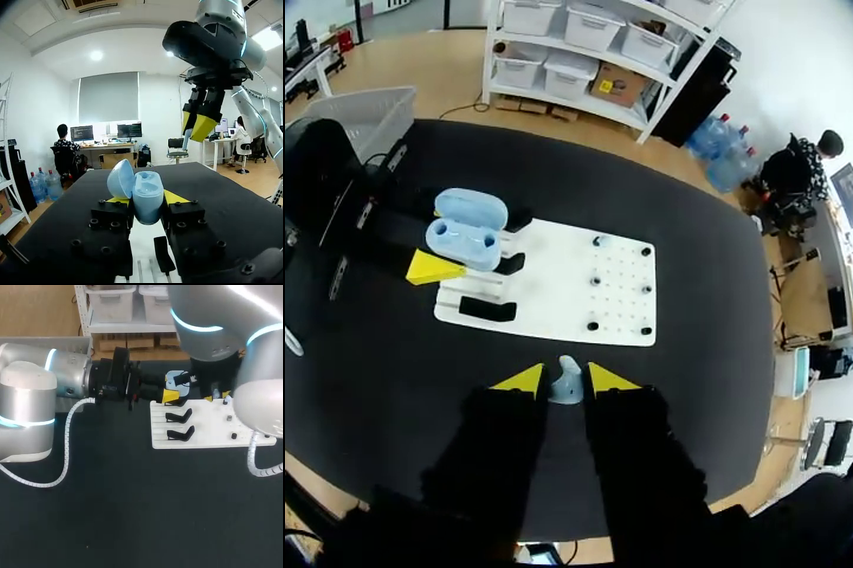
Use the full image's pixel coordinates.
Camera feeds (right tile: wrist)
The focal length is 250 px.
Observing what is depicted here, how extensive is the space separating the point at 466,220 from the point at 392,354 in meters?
0.228

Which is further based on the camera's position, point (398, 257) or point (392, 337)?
point (392, 337)

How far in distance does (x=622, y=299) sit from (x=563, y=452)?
225 mm

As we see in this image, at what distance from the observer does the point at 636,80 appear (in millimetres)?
1153

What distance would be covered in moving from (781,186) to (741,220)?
5.232 ft

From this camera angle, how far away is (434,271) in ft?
0.456

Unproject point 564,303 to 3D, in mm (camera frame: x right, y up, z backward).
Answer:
(-5, -25, -317)

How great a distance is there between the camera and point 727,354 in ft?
1.223

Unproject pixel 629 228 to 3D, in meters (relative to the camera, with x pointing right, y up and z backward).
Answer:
(0.097, 0.090, -0.386)

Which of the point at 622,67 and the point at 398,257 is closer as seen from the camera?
the point at 398,257

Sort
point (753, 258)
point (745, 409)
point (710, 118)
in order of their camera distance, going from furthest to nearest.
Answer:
point (710, 118), point (753, 258), point (745, 409)

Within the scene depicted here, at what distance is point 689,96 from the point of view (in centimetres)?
117.4

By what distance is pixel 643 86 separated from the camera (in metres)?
1.188

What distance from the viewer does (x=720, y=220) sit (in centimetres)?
45.9

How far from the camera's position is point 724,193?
1.656 meters

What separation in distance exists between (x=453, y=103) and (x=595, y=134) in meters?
1.040

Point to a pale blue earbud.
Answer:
[564, 387]

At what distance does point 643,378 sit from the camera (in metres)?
0.323
